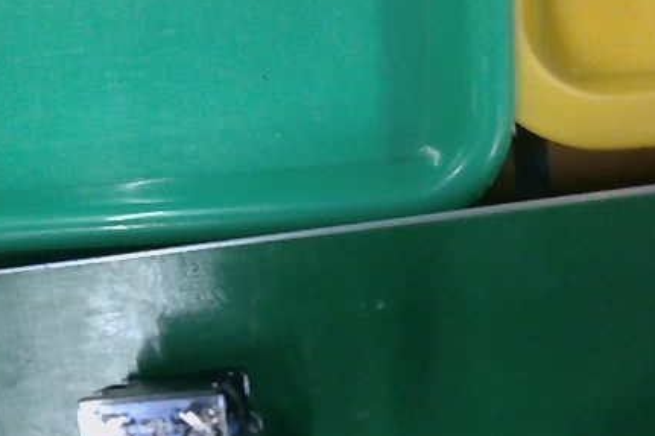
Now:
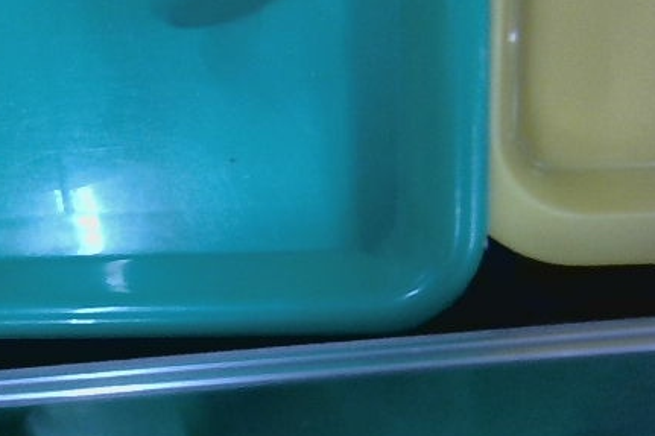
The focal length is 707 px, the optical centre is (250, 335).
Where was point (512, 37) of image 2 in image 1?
out of view
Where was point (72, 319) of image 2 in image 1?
[114, 224]
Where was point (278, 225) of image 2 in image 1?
[313, 136]
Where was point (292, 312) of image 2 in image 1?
[327, 204]
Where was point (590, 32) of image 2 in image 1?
out of view
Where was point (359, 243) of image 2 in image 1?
[392, 149]
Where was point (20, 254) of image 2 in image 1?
[66, 179]
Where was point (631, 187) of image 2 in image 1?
out of view
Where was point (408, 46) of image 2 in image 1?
out of view
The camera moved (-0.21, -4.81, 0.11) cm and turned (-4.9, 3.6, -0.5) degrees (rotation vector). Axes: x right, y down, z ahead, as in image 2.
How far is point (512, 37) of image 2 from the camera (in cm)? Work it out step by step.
Match in image 1: out of view, so can't triangulate
Depth by eye ≈ 19.9 cm
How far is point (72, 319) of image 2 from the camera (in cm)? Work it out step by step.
Match in image 1: (114, 224)
Lens distortion: small
With the camera's turn undone = (114, 224) rotated by (4.9, -3.6, 0.5) degrees = (66, 158)
Disparity in y = 158 - 319 = -161 px
Pixels from centre = 158 - 335 = -177 px
Depth = (focal length * move down - pixels from centre * move ahead) / disparity = (707 * (-4.81) - (-177) * 0.11) / (-161) = (-3400.67 - (-19.47)) / (-161) = -3381.2 / (-161) = 21.0 cm
